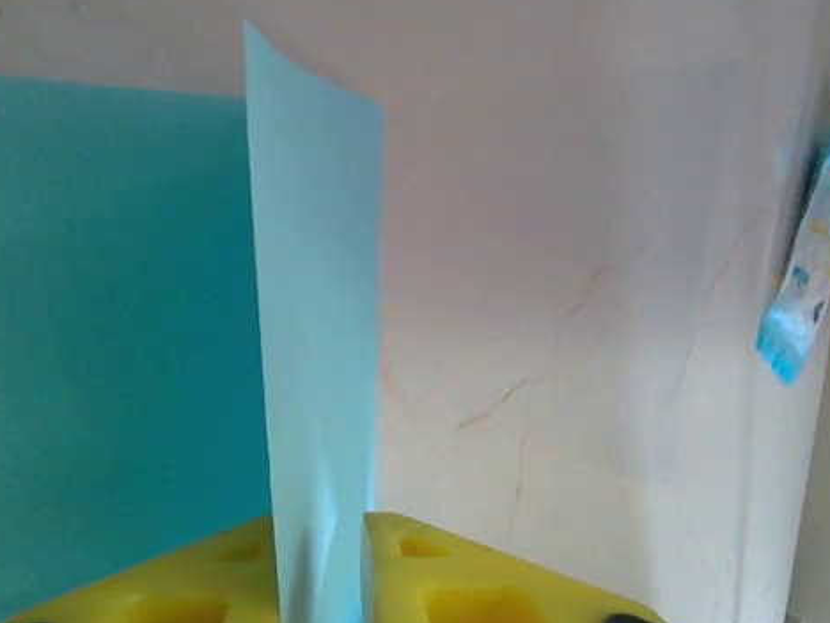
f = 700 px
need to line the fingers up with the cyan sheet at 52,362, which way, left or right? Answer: The answer is left.
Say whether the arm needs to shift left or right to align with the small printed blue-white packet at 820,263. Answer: Right, judging by the image.
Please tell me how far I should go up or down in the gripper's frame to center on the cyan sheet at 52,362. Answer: Moving 1.5 centimeters up aligns it.
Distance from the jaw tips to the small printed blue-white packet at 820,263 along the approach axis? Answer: Around 30.6 centimeters forward.
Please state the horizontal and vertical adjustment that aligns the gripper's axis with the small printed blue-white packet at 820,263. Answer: You'd move 29.2 centimeters right and 9.1 centimeters down.
